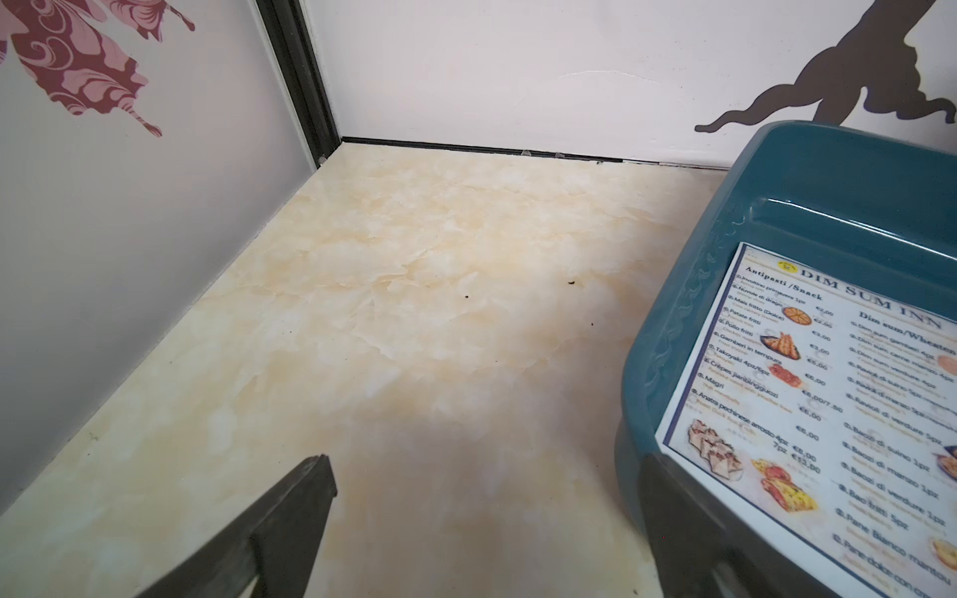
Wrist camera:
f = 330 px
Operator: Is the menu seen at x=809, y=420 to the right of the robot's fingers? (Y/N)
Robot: Y
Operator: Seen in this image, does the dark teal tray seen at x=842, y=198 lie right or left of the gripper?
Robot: Right
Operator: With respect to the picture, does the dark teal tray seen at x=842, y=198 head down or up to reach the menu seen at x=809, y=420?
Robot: Down
